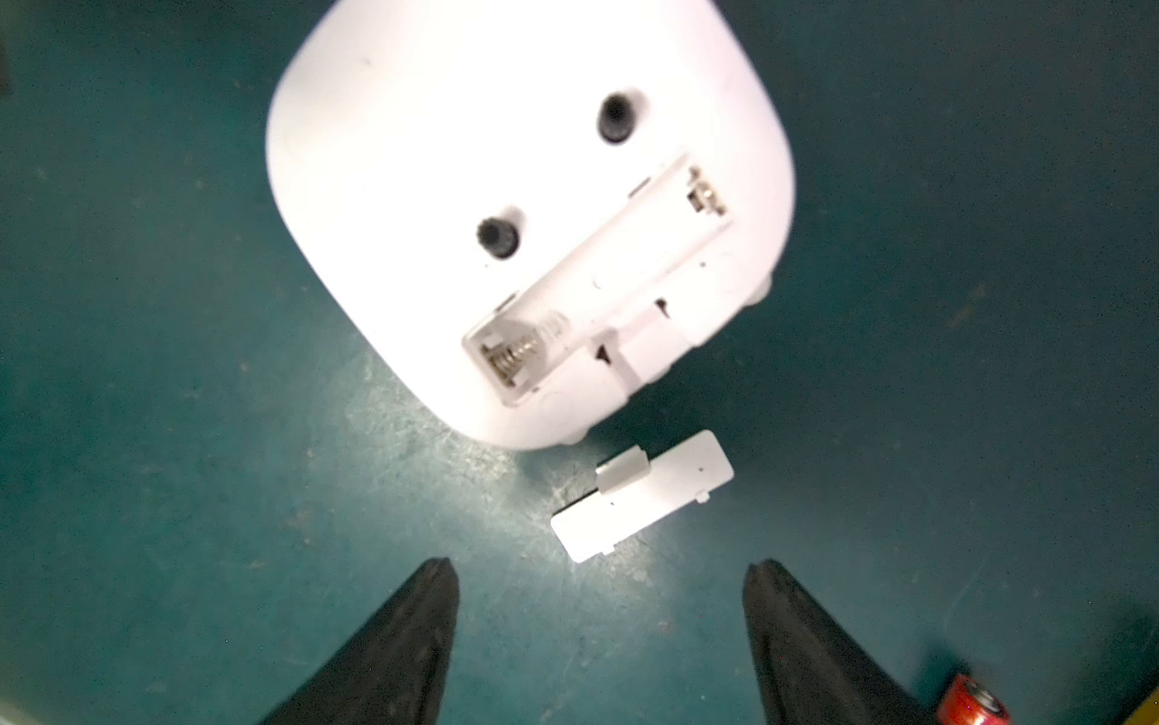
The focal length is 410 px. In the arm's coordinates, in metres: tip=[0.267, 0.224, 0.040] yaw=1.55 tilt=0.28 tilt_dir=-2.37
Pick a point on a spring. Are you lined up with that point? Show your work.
Spring: pixel (518, 358)
Spot straight below the gripper: (610, 499)
Gap right in the image: about -0.026 m
Gap up in the image: about 0.043 m
Image right, in the arm's axes = (cos(yaw), sin(yaw)) = (cos(1.55), sin(1.55)) = (0.021, 1.000)
Image up, in the arm's axes = (-sin(yaw), cos(yaw)) = (-1.000, 0.021)
Move = gap right * image right + gap up * image up = -0.026 * (0.021, 1.000) + 0.043 * (-1.000, 0.021) = (-0.044, -0.025) m
Goal = tip + move = (0.267, 0.224) + (-0.044, -0.025) = (0.223, 0.199) m
Length of the move = sqrt((-0.044)^2 + (-0.025)^2) = 0.051 m
Lined up (within 0.02 m)? 0.051 >= 0.02, so no
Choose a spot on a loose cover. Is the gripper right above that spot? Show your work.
Loose cover: pixel (643, 496)
Spot straight below the gripper: (610, 499)
Gap right in the image: about 0.010 m
Gap up in the image: about 0.002 m
Image right, in the arm's axes = (cos(yaw), sin(yaw)) = (cos(1.55), sin(1.55)) = (0.021, 1.000)
Image up, in the arm's axes = (-sin(yaw), cos(yaw)) = (-1.000, 0.021)
Move = gap right * image right + gap up * image up = 0.010 * (0.021, 1.000) + 0.002 * (-1.000, 0.021) = (-0.002, 0.010) m
Goal = tip + move = (0.267, 0.224) + (-0.002, 0.010) = (0.265, 0.234) m
Length of the move = sqrt((-0.002)^2 + 0.010^2) = 0.010 m
Lined up (within 0.02 m)? 0.010 < 0.02, so yes
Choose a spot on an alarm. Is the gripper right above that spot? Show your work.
Alarm: pixel (514, 219)
Spot straight below the gripper: (610, 499)
Gap right in the image: about -0.023 m
Gap up in the image: about 0.078 m
Image right, in the arm's axes = (cos(yaw), sin(yaw)) = (cos(1.55), sin(1.55)) = (0.021, 1.000)
Image up, in the arm's axes = (-sin(yaw), cos(yaw)) = (-1.000, 0.021)
Move = gap right * image right + gap up * image up = -0.023 * (0.021, 1.000) + 0.078 * (-1.000, 0.021) = (-0.078, -0.021) m
Goal = tip + move = (0.267, 0.224) + (-0.078, -0.021) = (0.189, 0.203) m
Length of the move = sqrt((-0.078)^2 + (-0.021)^2) = 0.081 m
Lined up (within 0.02 m)? 0.081 >= 0.02, so no
